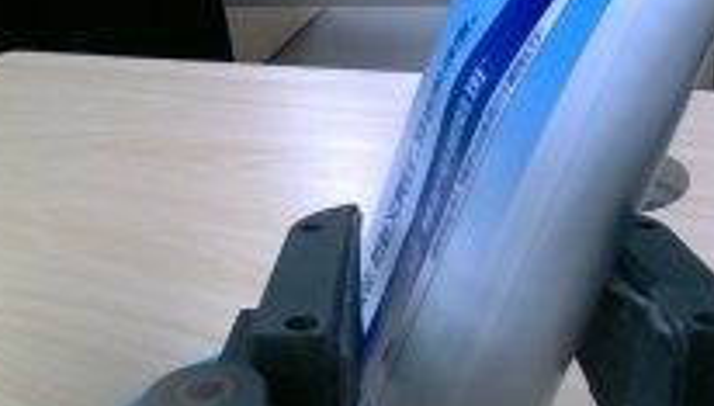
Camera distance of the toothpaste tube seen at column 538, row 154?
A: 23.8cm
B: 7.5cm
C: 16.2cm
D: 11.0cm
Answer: B
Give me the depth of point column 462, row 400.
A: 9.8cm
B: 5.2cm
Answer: A
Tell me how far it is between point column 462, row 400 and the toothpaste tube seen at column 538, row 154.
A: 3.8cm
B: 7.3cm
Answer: A
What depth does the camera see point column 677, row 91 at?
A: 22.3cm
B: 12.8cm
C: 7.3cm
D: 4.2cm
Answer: C
